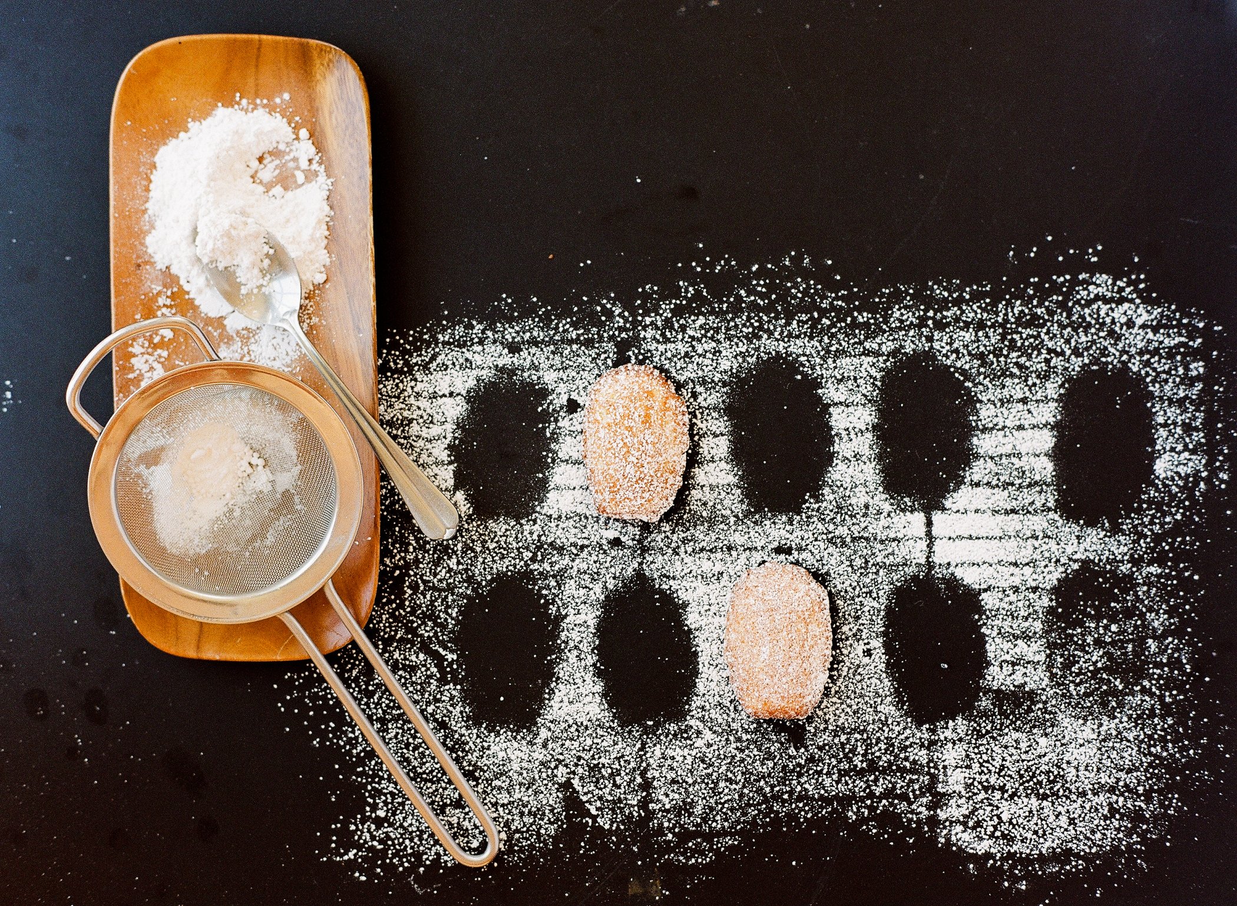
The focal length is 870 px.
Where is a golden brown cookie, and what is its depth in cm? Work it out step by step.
Position in the image: (635, 442)
Opposite edges: (634, 365), (635, 518)
Apparent span = √((635 - 634)² + (518 - 365)²) = 153 px
Actual span ≈ 6.9 cm
Depth = focal length × actual span / apparent span = 870 × 6.9 / 153 = 39.2 cm
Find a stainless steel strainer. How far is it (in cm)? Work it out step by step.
Position in the image: (244, 514)
Opposite edges: (110, 336), (492, 855)
Apparent span = √((492 - 110)² + (855 - 336)²) = 644 px
Actual span ≈ 28.2 cm
Depth = focal length × actual span / apparent span = 870 × 28.2 / 644 = 38.1 cm
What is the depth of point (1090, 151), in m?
0.407
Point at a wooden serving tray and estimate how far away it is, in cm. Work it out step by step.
Position in the image: (339, 302)
Opposite edges: (235, 35), (285, 658)
Apparent span = √((285 - 235)² + (658 - 35)²) = 625 px
Actual span ≈ 28.2 cm
Depth = focal length × actual span / apparent span = 870 × 28.2 / 625 = 39.3 cm
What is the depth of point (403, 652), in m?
0.409
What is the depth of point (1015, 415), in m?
0.408
